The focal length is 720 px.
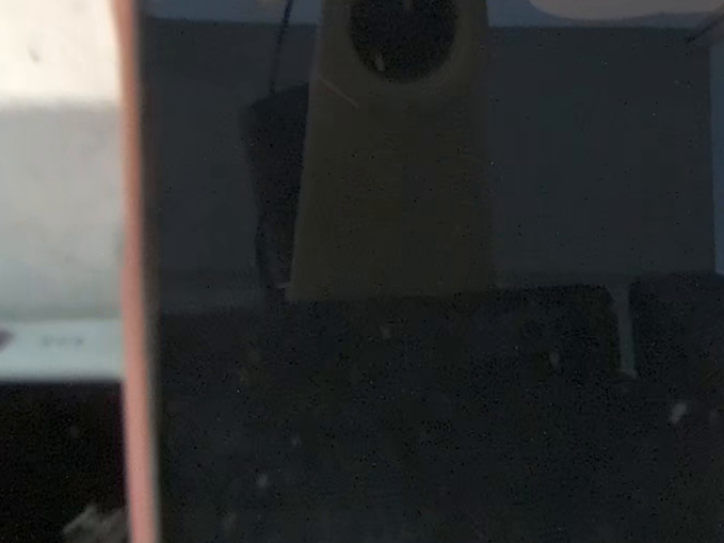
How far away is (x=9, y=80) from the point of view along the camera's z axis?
3.89 inches

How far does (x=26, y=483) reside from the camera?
10.6cm

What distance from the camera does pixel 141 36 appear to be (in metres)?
0.069

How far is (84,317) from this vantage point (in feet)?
0.383

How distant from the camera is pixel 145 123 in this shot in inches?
2.82
